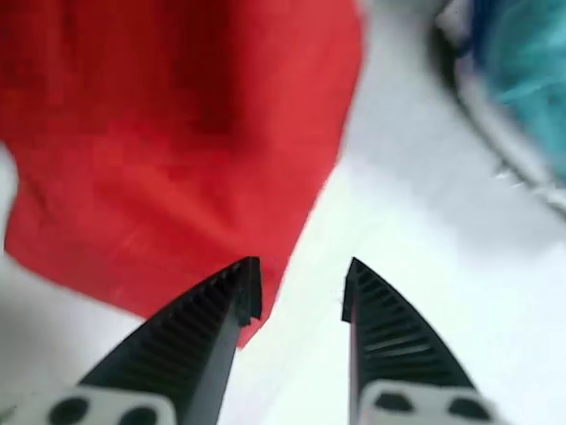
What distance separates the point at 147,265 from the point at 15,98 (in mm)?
89

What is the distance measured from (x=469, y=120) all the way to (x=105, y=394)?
0.205 m

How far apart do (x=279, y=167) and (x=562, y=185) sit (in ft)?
0.434

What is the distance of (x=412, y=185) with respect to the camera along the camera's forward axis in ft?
0.715

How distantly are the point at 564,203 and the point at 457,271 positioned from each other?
0.205 feet

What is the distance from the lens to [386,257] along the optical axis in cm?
22.2

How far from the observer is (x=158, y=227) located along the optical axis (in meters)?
0.195

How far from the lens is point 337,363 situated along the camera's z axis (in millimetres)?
226

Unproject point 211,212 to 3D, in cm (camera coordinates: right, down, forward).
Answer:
(-3.3, 0.0, 19.8)

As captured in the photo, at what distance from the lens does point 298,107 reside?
19.3 centimetres

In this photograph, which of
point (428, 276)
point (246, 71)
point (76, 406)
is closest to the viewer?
point (76, 406)

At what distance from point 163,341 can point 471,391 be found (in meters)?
0.065

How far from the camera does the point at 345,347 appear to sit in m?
0.225

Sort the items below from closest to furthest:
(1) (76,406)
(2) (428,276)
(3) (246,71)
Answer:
1. (1) (76,406)
2. (3) (246,71)
3. (2) (428,276)

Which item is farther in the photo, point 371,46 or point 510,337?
point 510,337

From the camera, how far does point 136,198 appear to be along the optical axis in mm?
190

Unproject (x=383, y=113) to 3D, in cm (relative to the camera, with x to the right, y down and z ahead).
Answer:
(4.9, -4.8, 20.8)

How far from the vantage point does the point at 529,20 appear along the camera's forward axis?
0.449ft

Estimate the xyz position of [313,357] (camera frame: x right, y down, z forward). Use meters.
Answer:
(0.016, 0.075, 0.222)

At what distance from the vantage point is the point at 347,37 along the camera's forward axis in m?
0.192

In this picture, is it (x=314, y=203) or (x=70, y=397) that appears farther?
(x=314, y=203)

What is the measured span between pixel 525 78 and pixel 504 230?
122 mm
